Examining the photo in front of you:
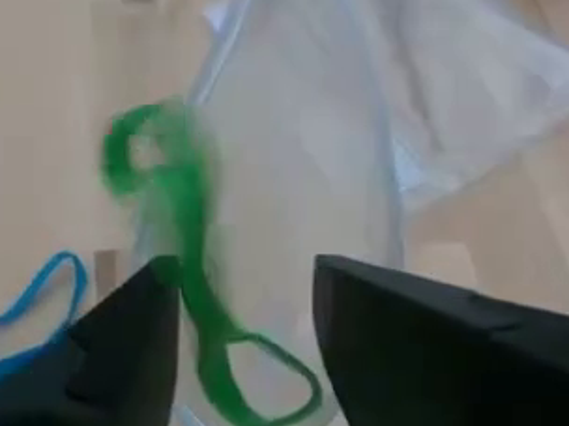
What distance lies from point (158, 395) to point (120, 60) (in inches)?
10.79

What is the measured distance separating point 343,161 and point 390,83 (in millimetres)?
55

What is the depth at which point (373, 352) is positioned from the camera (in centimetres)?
8.4

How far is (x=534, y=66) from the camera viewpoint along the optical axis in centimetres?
34.7

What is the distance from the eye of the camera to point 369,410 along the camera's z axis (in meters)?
0.09

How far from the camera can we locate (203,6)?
13.53 inches

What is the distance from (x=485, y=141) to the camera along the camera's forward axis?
1.072 ft

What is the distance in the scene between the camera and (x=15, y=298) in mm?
267

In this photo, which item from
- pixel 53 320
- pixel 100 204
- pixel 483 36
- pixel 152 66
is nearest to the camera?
pixel 53 320

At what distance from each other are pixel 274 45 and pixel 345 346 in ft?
0.89

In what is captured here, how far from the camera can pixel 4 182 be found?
0.945 ft

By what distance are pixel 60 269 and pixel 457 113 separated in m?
0.22

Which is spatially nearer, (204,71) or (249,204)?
(249,204)

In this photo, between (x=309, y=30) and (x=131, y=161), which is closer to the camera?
(x=131, y=161)

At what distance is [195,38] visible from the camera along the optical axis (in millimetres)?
334

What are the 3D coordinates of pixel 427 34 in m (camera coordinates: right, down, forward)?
(0.078, -0.100, 0.350)

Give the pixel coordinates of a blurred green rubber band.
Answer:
[169, 219]

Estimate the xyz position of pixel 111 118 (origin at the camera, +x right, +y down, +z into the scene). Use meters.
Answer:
(-0.092, -0.050, 0.309)
